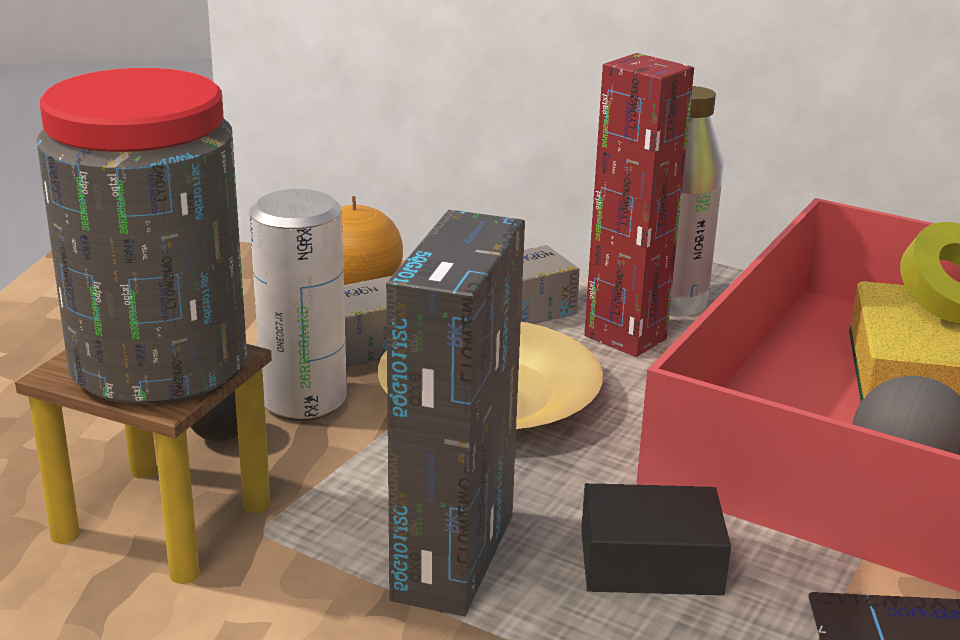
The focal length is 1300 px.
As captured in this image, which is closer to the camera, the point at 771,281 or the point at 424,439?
the point at 424,439

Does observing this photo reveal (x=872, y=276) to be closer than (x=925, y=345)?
No

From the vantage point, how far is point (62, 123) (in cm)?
56.3

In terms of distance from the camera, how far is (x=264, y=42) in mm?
1281

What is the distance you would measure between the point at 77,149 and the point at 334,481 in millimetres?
256

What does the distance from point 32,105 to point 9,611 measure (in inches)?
128.68

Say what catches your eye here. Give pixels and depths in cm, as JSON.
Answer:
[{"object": "jar", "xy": [144, 233], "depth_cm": 57.7}, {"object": "box", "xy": [637, 200], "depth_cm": 83.1}]

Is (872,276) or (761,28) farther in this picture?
(761,28)

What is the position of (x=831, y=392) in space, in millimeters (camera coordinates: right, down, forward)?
(226, 47, 836)

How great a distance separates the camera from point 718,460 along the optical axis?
70.9cm

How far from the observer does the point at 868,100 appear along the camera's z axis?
46.56 inches

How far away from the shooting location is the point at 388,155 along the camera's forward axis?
1307mm

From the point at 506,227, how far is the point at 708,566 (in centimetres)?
19.7

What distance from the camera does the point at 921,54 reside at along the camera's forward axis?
1.155 metres

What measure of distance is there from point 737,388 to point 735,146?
44.8cm

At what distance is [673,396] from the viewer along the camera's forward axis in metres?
0.707

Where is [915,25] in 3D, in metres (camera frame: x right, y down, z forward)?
(0.383, -0.259, 1.145)

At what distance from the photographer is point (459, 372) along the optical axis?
0.576 meters
